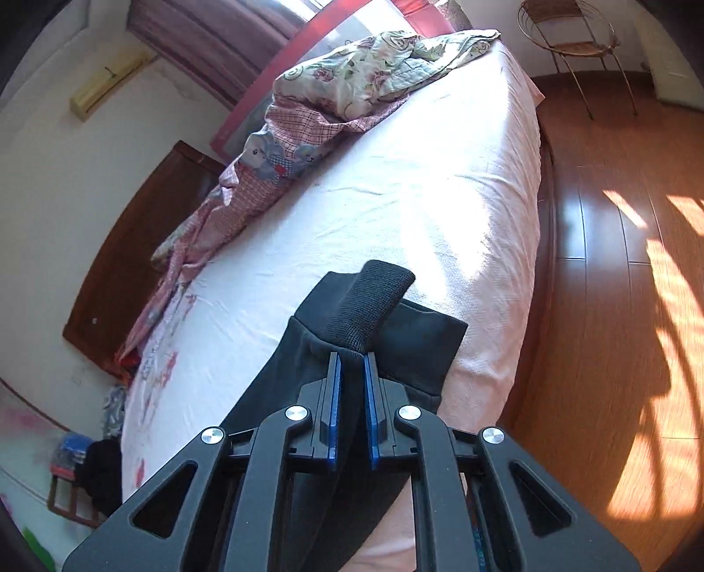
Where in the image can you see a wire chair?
(572, 39)

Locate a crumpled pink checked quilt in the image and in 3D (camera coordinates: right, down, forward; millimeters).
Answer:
[281,145], at (-135, -284, 452)

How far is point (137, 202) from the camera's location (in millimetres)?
1442

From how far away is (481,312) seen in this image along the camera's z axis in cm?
18.2

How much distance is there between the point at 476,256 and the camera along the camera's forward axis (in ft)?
0.631

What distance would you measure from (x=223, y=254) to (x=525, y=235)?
69.4 cm

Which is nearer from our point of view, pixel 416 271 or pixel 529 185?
pixel 416 271

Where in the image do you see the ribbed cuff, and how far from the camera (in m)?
(369, 308), 0.146 m

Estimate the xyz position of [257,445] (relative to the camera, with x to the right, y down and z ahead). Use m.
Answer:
(-0.026, 0.041, 0.062)

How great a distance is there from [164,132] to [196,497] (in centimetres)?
251.3

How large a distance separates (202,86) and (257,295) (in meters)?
2.582

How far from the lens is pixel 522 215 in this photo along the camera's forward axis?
230 millimetres

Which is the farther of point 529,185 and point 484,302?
point 529,185

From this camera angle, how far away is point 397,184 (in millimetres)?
273

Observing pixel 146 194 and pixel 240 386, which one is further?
pixel 146 194

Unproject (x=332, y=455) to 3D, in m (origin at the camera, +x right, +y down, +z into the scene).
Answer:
(-0.005, 0.044, 0.065)

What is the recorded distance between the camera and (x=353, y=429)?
0.390 feet

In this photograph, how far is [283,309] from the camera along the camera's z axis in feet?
0.936

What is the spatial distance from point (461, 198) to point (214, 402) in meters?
0.353

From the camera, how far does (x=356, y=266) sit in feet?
0.796
